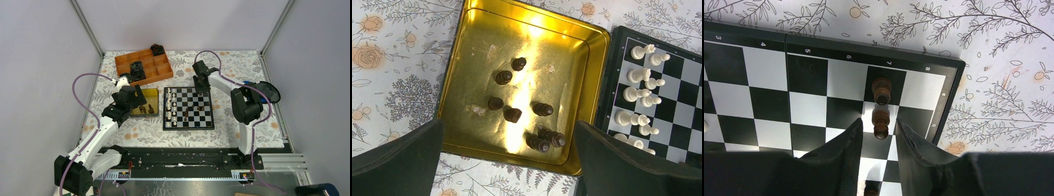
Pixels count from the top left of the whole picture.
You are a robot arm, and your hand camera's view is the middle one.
Question: Give me the range from the camera to the black-and-white chessboard @ (700, 101). I need it in millimetres. Leave out the unit.
Answer: 325

Question: For alignment with the black-and-white chessboard @ (700, 101), is a left correction of the hand required? (Y/N)
Answer: N.

